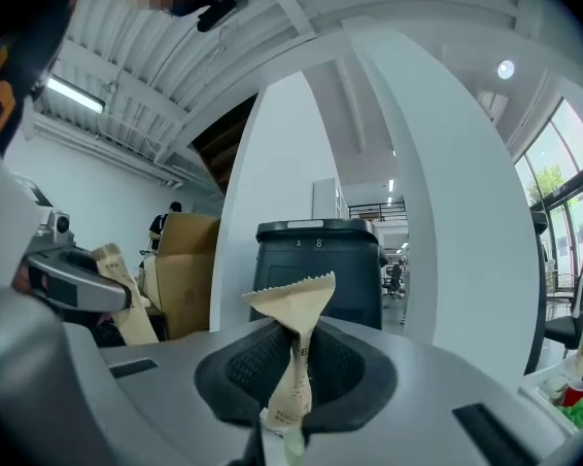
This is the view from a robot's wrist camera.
Input: Which of the two, the spot at pixel column 329, row 188 or the spot at pixel column 259, row 141, is further from the camera?
Output: the spot at pixel column 329, row 188
Input: Given the spot at pixel column 227, row 141 and the spot at pixel column 368, row 273, return the one farther from the camera.
Output: the spot at pixel column 227, row 141
Input: How far is the spot at pixel column 382, row 235 to the spot at pixel column 368, row 273?
Output: ~5.37 m
Input: If I'm looking through this camera, how far away is the spot at pixel column 298, row 173?
Output: ~1.50 m
Input: Checking: how far is the spot at pixel column 163, row 211 from my camera right now?
Output: ~2.74 m
